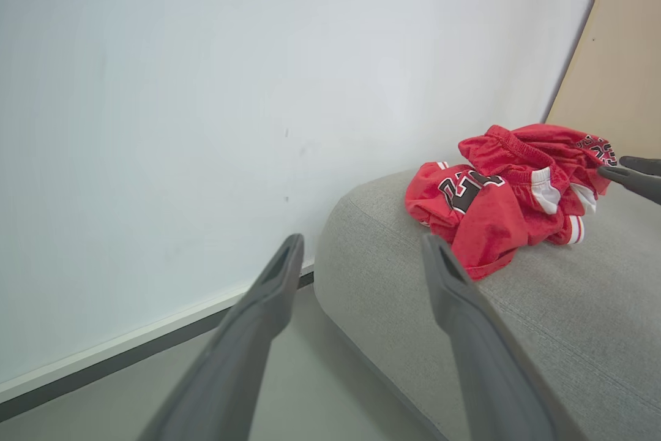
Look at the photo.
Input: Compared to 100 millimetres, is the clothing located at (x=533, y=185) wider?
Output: yes
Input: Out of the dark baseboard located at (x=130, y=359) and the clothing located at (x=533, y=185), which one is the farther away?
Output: dark baseboard
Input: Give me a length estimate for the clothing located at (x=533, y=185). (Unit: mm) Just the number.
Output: 246
